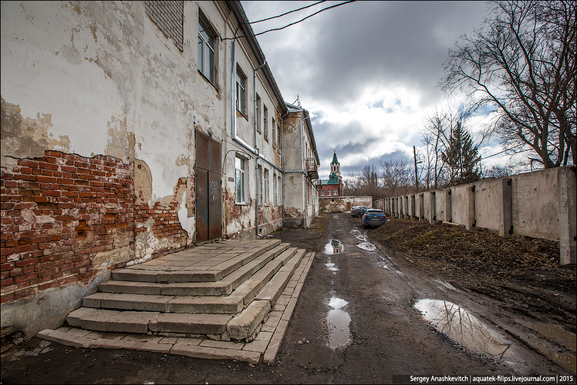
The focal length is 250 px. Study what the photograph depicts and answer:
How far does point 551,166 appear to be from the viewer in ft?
42.2

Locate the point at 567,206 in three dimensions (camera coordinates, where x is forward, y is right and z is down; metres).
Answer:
(5.22, 5.72, 0.30)

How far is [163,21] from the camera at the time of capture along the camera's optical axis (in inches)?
213

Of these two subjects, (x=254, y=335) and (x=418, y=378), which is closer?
(x=418, y=378)

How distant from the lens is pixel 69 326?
3.26 m

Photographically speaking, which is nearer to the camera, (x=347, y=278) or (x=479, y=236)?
(x=347, y=278)

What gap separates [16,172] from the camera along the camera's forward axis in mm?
2943

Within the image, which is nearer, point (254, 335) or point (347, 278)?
point (254, 335)

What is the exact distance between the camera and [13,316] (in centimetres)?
280

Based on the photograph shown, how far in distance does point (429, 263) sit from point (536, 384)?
17.3 feet

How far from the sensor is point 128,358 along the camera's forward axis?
2711 mm

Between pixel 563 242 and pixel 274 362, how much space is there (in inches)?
249

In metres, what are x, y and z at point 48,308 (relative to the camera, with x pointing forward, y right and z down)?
(3.13, -2.96, 1.43)

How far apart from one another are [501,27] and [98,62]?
61.6 feet

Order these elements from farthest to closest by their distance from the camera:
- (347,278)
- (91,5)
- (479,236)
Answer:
(479,236) > (347,278) > (91,5)

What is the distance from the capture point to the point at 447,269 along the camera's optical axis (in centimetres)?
646

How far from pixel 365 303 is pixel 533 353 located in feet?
7.18

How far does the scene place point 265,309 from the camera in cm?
355

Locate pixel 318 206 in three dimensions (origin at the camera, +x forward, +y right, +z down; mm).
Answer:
(42125, 4940, 2284)

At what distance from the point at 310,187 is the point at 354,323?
23920mm

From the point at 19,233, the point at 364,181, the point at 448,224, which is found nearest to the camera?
the point at 19,233

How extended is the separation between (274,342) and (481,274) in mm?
5299

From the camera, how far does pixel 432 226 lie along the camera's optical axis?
12312 millimetres
